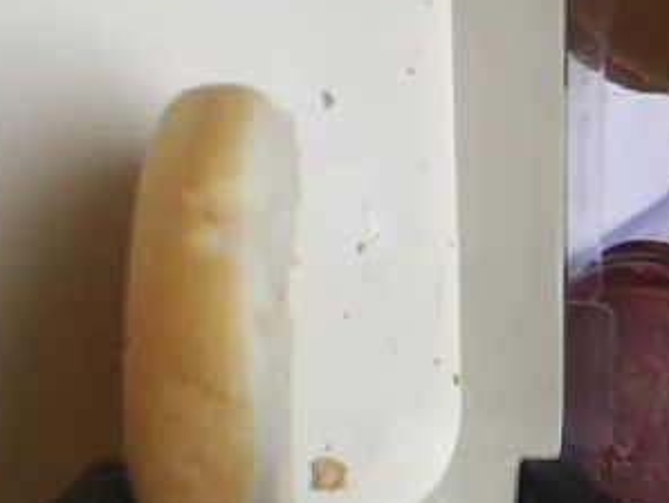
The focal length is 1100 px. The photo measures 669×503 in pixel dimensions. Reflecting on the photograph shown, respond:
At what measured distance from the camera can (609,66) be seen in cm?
28.0

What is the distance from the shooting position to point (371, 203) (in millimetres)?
230

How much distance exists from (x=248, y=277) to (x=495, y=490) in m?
0.172

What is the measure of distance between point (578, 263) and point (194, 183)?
0.166 meters

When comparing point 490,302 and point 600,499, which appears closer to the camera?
point 600,499

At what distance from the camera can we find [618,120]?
1.163ft

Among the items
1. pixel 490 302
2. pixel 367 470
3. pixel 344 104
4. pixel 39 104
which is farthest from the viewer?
pixel 490 302

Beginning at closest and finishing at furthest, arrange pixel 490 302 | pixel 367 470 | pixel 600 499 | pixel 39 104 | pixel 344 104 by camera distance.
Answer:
1. pixel 600 499
2. pixel 39 104
3. pixel 344 104
4. pixel 367 470
5. pixel 490 302

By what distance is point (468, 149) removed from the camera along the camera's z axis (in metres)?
0.258

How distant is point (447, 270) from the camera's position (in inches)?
10.35

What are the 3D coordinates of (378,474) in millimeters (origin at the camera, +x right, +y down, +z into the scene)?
(10, 50, 247)

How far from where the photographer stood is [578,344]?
27.2 cm

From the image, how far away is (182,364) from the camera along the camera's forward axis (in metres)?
0.111

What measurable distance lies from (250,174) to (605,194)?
0.829ft

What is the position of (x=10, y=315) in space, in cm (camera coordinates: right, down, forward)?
(-4.5, 0.9, 15.4)

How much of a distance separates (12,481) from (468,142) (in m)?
0.140

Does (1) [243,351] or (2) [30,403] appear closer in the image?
(1) [243,351]

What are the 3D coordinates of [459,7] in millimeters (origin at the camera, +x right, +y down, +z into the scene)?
(28, -55, 251)

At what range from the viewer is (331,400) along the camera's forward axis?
8.88 inches

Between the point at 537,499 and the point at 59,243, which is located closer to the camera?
the point at 537,499

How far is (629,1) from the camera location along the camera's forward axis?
0.258m

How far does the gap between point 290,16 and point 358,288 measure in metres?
0.060

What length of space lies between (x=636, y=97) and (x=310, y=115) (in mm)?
191
